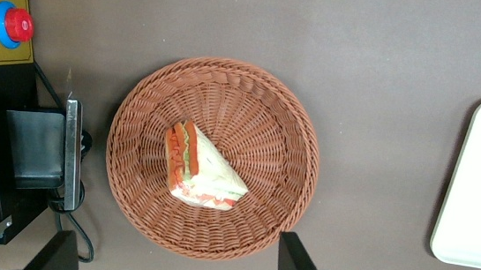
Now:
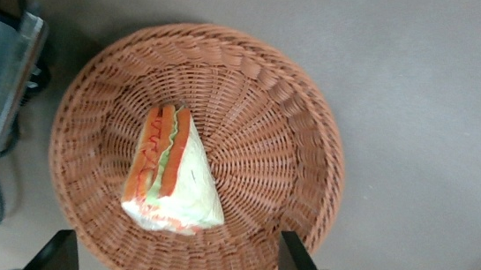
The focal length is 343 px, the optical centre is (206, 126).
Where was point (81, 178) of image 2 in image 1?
[138, 198]
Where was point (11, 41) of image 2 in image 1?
[63, 121]
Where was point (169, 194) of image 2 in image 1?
[197, 173]
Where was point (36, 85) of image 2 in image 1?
[84, 147]
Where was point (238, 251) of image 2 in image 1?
[268, 208]
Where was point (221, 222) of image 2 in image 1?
[247, 190]
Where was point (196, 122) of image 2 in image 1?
[199, 127]
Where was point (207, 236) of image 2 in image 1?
[242, 206]
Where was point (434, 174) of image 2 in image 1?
[380, 95]
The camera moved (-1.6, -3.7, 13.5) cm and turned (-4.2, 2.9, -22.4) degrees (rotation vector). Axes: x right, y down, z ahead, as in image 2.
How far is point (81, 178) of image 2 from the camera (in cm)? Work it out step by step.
Match in image 1: (138, 198)
Lens distortion: small
Corrected for the turn = (138, 198) rotated by (4.2, -2.9, 22.4) degrees = (103, 139)
Shift in y = 139 - 178 = -39 px
Pixels from centre = 139 - 126 = 13 px
Depth = (focal length × move down - pixels from centre × move ahead) / shift = (343 × (-3.7) - 13 × 13.5) / (-39) = (-1269.1 - 175.5) / (-39) = -1444.6 / (-39) = 37.0 cm
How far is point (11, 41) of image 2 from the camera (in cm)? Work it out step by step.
Match in image 1: (63, 121)
Lens distortion: small
Corrected for the turn = (63, 121) rotated by (4.2, -2.9, 22.4) degrees = (59, 37)
Shift in x = 59 - 11 = 48 px
Pixels from centre = 59 - 206 = -147 px
Depth = (focal length × move right - pixels from centre × move ahead) / shift = (343 × (-1.6) - (-147) × 13.5) / 48 = (-548.8 - (-1984.5)) / 48 = 1435.7 / 48 = 29.9 cm
